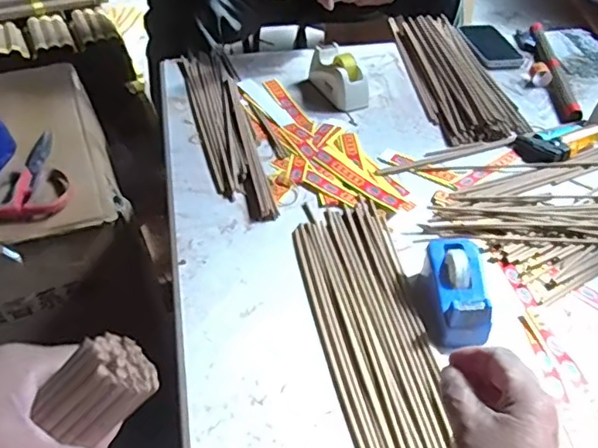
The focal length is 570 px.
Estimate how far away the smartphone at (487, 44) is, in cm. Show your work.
Edges: (468, 25), (512, 69)
Physical size across the line of sight ≈ 11.2 cm
Size in the image = √((512 − 468)² + (69 − 25)²) = 62 px
Distance = focal length × physical size / size in the image = 570 × 11.2 / 62 = 103.0 cm
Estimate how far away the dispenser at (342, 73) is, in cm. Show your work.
Edges: (314, 51), (368, 106)
Physical size across the line of sight ≈ 11.7 cm
Size in the image = √((368 − 314)² + (106 − 51)²) = 77 px
Distance = focal length × physical size / size in the image = 570 × 11.7 / 77 = 86.6 cm
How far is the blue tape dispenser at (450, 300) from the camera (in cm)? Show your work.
Edges: (442, 238), (462, 347)
Physical size across the line of sight ≈ 11.0 cm
Size in the image = √((462 − 442)² + (347 − 238)²) = 111 px
Distance = focal length × physical size / size in the image = 570 × 11.0 / 111 = 56.5 cm
